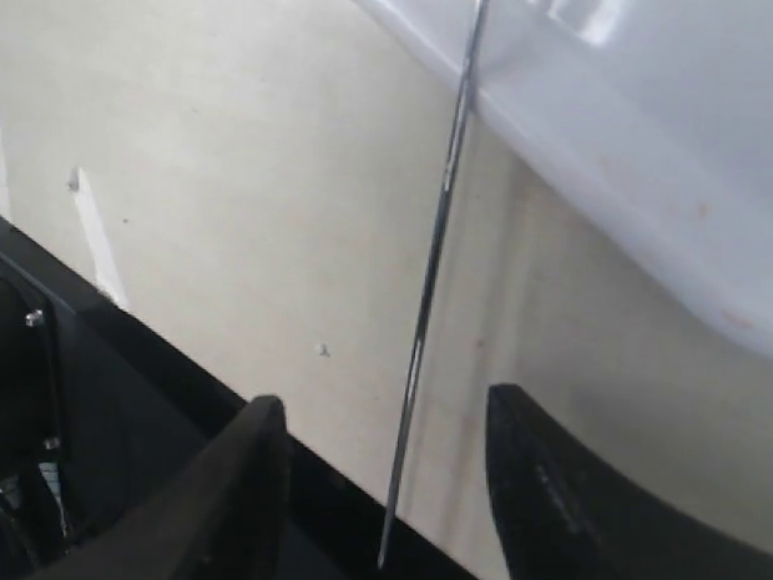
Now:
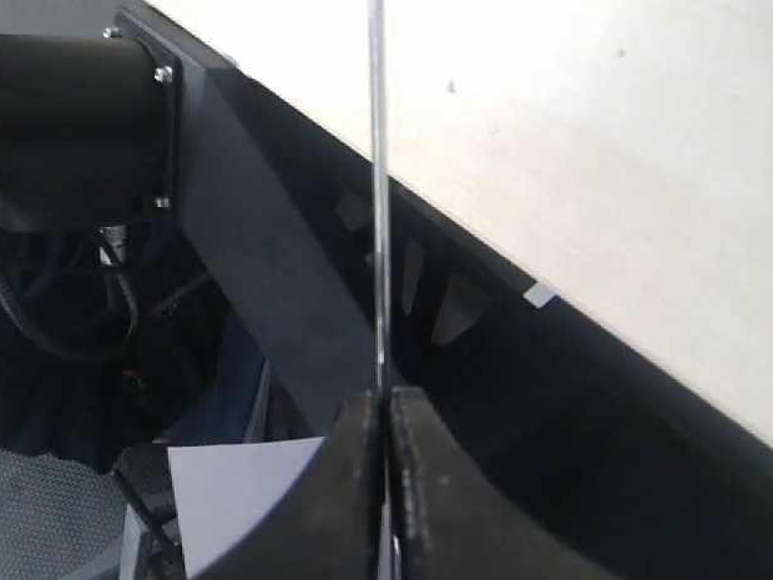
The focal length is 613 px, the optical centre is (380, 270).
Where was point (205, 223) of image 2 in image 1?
[103, 458]
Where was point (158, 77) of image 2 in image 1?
[30, 323]
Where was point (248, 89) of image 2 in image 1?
[127, 322]
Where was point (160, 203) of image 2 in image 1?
[49, 445]
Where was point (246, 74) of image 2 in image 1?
[122, 309]
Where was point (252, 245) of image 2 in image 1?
[159, 473]
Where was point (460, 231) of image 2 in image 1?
[363, 492]
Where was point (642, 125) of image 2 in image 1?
hidden
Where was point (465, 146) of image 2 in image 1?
[350, 409]
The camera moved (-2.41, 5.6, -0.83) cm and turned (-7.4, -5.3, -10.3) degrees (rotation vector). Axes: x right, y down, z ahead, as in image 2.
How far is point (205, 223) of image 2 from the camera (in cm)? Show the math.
In image 1: (103, 458)
Lens distortion: small
With the camera's turn undone = (103, 458) rotated by (7.4, 5.3, 10.3) degrees = (154, 325)
Parallax in y = 325 - 223 = 102 px
Pixels from centre = 325 - 270 = 55 px
Depth = (focal length * move down - pixels from centre * move ahead) / parallax = (613 * 5.6 - 55 * (-0.83)) / 102 = (3432.8 - (-45.65)) / 102 = 3478.45 / 102 = 34.1 cm
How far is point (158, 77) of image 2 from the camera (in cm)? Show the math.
In image 1: (30, 323)
Lens distortion: small
With the camera's turn undone = (30, 323) rotated by (7.4, 5.3, 10.3) degrees = (104, 188)
Parallax in y = 188 - 77 = 111 px
Pixels from centre = 188 - 270 = -82 px
Depth = (focal length * move down - pixels from centre * move ahead) / parallax = (613 * 5.6 - (-82) * (-0.83)) / 111 = (3432.8 - 68.06) / 111 = 3364.74 / 111 = 30.3 cm
